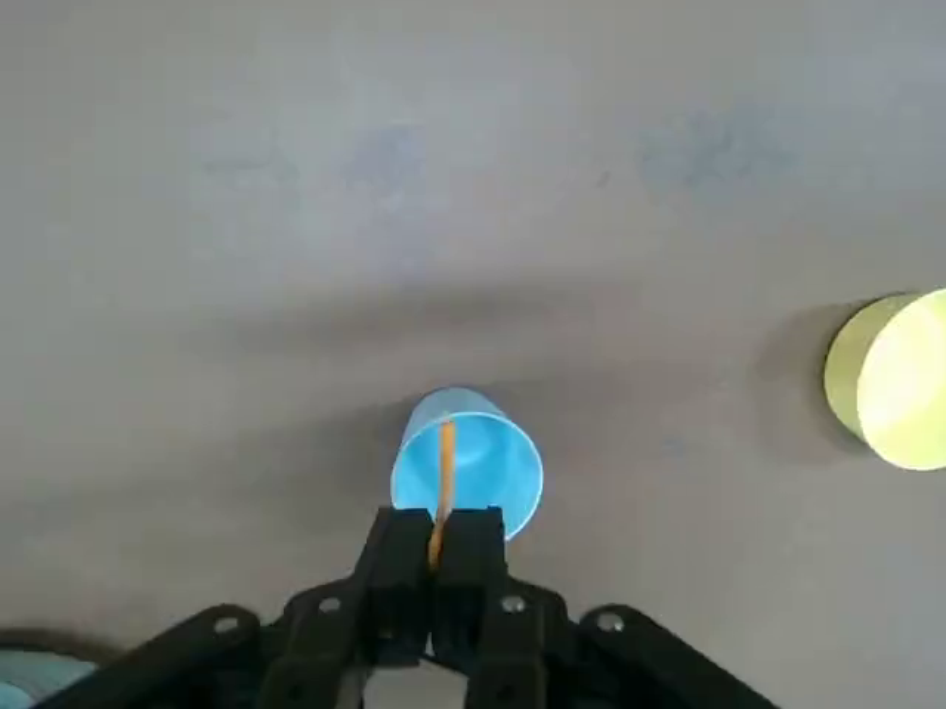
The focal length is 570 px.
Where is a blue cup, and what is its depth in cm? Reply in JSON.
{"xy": [497, 473], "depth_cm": 33.8}
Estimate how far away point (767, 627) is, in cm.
42.9
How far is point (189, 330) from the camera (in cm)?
32.6
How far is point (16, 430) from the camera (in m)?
0.33
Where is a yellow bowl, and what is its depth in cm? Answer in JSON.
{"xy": [884, 365], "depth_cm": 39.2}
